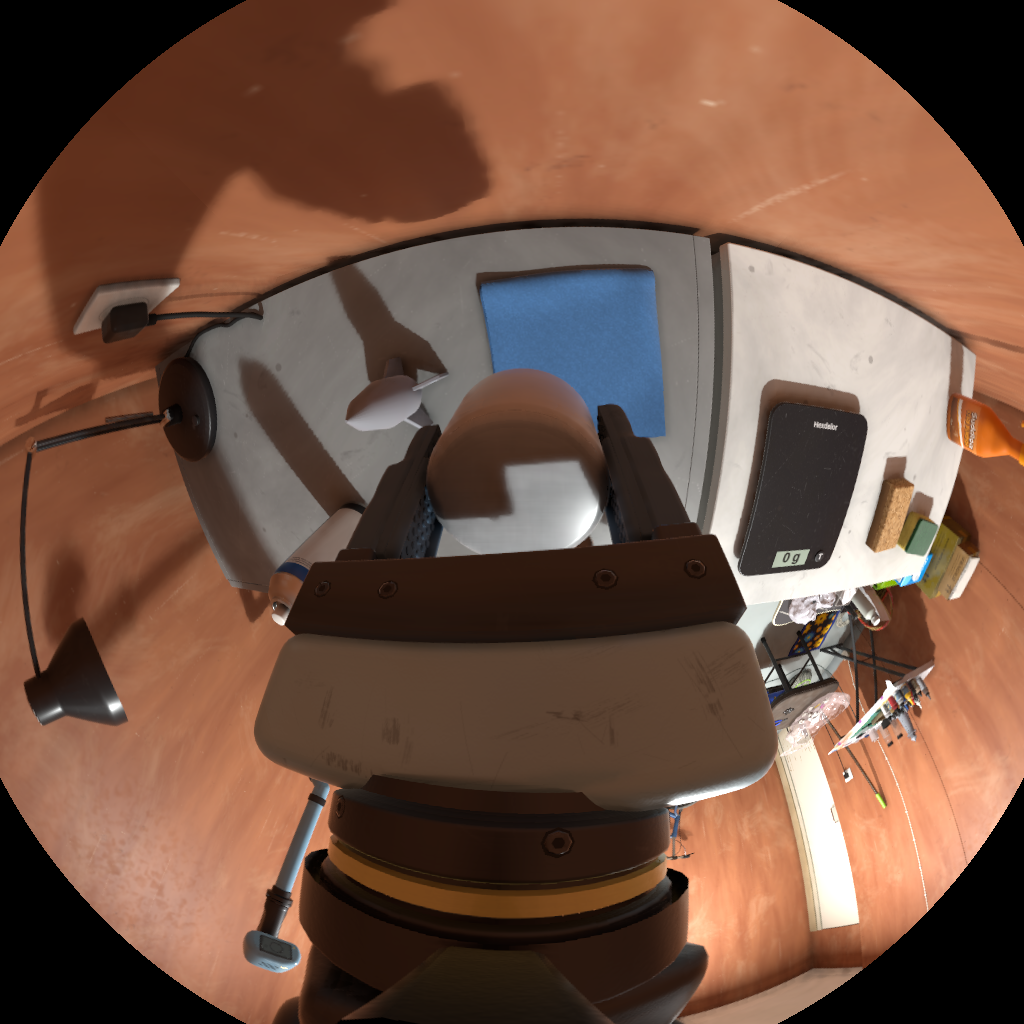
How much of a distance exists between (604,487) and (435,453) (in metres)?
0.056

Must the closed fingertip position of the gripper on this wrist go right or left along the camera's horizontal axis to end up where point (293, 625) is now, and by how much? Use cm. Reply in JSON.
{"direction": "left", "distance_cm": 5.2}

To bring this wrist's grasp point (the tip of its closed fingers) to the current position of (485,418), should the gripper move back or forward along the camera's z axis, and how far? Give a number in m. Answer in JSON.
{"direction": "back", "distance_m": 0.050}

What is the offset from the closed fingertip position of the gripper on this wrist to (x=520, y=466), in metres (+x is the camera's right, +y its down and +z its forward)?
(-0.001, 0.017, -0.042)

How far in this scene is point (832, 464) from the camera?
0.931 feet

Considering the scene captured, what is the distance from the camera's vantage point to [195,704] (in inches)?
19.89

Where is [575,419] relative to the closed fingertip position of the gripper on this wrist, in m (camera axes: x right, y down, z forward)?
(0.016, 0.002, -0.046)

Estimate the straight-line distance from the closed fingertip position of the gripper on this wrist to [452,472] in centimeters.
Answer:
4.9

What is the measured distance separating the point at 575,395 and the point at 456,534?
0.236 ft

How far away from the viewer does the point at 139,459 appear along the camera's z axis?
16.94 inches

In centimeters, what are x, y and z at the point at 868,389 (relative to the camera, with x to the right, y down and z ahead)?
(44.0, -15.1, 24.6)

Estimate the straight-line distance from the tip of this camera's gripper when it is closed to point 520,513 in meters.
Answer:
0.044

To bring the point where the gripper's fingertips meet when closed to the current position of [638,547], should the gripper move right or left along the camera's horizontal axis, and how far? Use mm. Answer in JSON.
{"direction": "right", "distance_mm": 21}

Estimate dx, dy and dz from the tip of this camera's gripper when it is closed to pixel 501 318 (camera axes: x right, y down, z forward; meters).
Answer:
(-0.013, -0.144, 0.132)

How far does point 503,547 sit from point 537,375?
0.225ft

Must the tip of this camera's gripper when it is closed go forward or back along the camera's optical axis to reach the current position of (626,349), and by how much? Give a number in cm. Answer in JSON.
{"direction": "forward", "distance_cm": 13.4}

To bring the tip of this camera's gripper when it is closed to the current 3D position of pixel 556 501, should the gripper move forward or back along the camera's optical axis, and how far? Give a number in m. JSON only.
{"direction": "back", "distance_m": 0.035}

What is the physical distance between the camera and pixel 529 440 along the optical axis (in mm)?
103

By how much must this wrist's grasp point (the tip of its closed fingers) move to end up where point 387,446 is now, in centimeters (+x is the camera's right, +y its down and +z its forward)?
(-14.0, -4.0, 20.9)

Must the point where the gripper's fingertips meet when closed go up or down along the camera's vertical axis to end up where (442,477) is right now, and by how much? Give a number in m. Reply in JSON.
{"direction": "down", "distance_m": 0.020}
